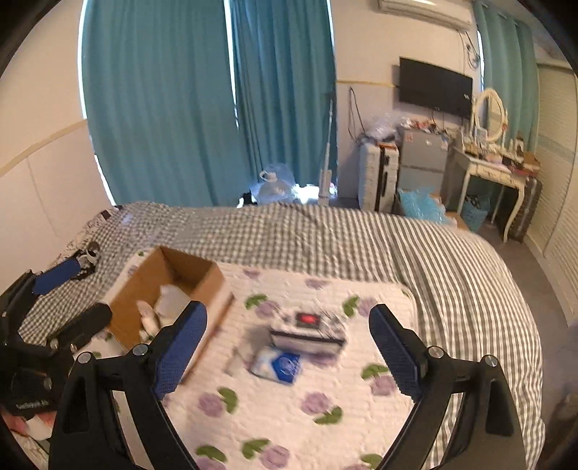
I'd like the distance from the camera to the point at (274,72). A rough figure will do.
approx. 1.6 meters
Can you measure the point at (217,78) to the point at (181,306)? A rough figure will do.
approx. 1.9 meters
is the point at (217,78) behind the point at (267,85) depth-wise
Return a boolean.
false
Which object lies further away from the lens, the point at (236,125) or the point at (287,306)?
the point at (236,125)
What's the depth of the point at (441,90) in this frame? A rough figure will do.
approx. 1.2 meters
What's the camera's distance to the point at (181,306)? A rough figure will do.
approx. 0.4 meters
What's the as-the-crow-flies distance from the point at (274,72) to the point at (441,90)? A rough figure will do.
approx. 1.5 meters
